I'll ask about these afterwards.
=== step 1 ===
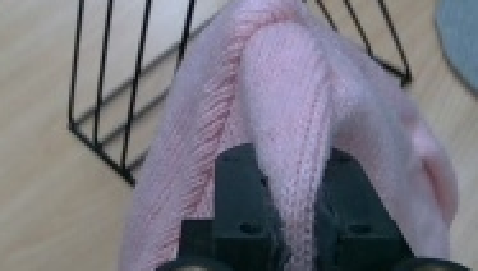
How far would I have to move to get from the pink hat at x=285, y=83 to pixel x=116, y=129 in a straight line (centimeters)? 30.5cm.
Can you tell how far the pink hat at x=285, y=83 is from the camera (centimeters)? 10.4cm.
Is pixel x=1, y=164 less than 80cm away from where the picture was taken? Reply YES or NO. YES.
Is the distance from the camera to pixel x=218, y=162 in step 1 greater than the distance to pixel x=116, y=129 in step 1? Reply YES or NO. NO.
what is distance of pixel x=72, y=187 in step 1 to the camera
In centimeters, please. 36.8cm.
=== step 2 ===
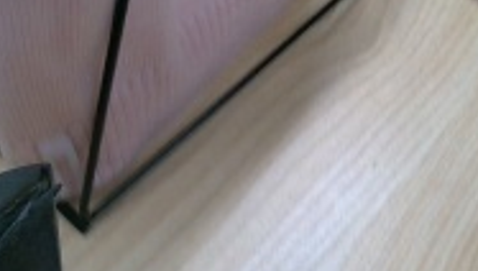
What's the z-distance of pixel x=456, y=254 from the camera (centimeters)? 19.6cm.
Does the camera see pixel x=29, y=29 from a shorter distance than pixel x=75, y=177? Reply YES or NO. YES.
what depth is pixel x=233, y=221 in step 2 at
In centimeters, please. 20.4cm.
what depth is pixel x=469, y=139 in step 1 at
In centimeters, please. 36.4cm.
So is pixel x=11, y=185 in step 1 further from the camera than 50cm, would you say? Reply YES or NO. NO.
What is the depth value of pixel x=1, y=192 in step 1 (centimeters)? 37.0cm.
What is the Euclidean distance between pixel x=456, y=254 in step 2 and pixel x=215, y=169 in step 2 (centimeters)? 9.2cm.
